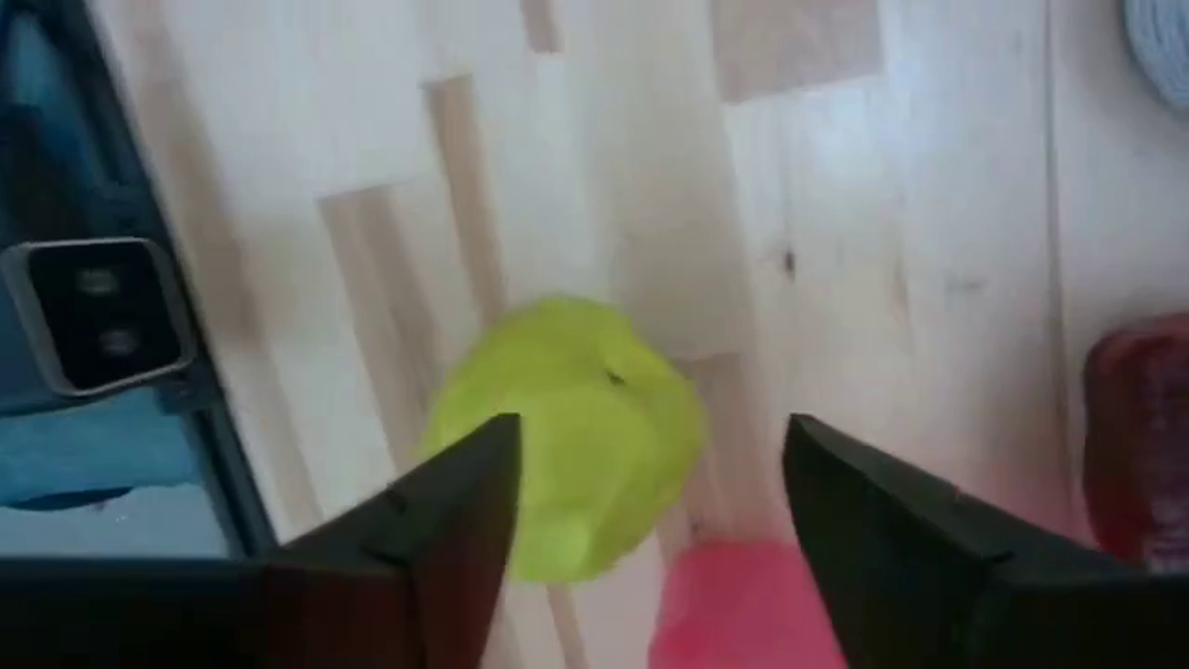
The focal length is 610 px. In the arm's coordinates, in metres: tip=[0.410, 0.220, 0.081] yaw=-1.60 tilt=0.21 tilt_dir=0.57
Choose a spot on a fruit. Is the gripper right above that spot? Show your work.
Fruit: at (560, 437)
Going straight down, the gripper lands at: (659, 372)
Error right in the image ≈ -0.022 m
Error up in the image ≈ -0.011 m
Image right, in the arm's axes = (cos(yaw), sin(yaw)) = (cos(-1.60), sin(-1.60)) = (-0.029, -1.000)
Image up, in the arm's axes = (-sin(yaw), cos(yaw)) = (1.000, -0.029)
Move = error right × image right + error up × image up = -0.022 × (-0.029, -1.000) + (-0.011) × (1.000, -0.029) = (-0.010, 0.022) m
New position = tip + move = (0.410, 0.220) + (-0.010, 0.022) = (0.400, 0.242) m
Distance to move = √((-0.010)² + 0.022²) = 0.024 m
Lined up (within 0.02 m)? 0.024 ≥ 0.02, so no
